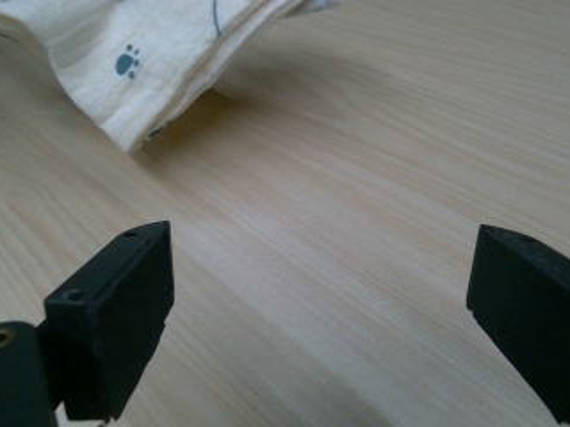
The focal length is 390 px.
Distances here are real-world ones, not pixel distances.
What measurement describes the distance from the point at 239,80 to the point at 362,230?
14.9 centimetres

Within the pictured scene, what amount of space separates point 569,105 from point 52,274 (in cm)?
31.3

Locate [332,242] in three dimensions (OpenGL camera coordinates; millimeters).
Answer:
(22, -14, -179)

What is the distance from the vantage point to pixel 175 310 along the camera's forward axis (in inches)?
6.16

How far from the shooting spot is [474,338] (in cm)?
14.9

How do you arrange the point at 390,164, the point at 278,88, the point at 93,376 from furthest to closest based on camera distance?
the point at 278,88 > the point at 390,164 > the point at 93,376

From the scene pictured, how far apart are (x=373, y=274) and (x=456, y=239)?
0.046 metres

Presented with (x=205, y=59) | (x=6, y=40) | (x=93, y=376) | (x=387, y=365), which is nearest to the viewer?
(x=93, y=376)

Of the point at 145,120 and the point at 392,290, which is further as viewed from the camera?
the point at 145,120

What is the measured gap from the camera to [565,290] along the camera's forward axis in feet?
0.225

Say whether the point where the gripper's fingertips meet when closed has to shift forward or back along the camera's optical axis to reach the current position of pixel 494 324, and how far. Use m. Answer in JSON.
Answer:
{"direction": "back", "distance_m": 0.025}

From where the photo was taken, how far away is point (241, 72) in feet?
0.912

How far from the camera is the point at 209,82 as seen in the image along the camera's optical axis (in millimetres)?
196

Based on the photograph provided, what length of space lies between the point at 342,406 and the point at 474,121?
0.190m

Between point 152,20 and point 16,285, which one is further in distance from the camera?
point 152,20

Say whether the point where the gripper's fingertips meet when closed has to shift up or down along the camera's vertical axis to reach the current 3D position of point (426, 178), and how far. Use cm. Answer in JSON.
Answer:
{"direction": "up", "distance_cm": 2.5}

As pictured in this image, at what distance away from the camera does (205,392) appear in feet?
0.447

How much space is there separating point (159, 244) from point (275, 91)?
0.195 metres

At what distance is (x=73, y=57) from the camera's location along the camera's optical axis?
0.650 ft

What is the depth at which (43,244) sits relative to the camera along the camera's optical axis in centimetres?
17.8

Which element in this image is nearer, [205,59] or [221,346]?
[221,346]

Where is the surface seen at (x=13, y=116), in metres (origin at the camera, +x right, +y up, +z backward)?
(-0.173, 0.062, -0.243)

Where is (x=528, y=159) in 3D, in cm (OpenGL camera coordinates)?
(13.7, 3.1, -21.7)

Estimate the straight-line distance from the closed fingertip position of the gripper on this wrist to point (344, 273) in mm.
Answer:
61

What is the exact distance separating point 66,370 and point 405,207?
16.3cm

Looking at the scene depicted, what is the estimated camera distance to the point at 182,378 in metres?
0.139

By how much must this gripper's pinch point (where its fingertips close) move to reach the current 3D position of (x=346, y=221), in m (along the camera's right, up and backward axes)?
(0.021, 0.003, -0.074)
